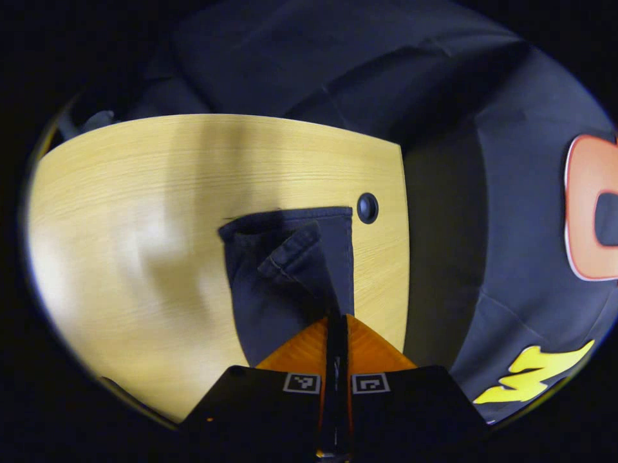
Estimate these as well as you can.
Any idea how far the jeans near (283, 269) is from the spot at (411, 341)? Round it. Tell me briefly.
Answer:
Straight line: 0.47 m.
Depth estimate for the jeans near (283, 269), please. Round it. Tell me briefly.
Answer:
Around 0.21 m.
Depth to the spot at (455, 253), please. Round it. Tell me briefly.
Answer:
About 0.30 m from the camera.
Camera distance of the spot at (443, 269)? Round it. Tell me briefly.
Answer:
Maybe 0.33 m.
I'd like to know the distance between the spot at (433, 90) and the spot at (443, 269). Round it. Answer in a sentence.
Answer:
It's about 0.43 m.
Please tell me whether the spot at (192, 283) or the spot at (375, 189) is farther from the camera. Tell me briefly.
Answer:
Farther: the spot at (375, 189)
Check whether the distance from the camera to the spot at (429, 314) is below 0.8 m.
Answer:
Yes.
